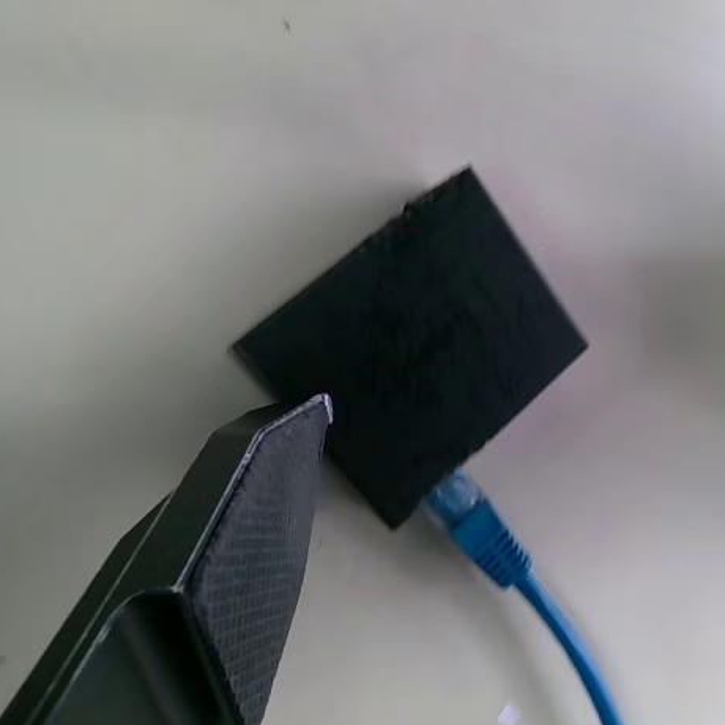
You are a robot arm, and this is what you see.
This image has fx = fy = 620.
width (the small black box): 4.6 cm.
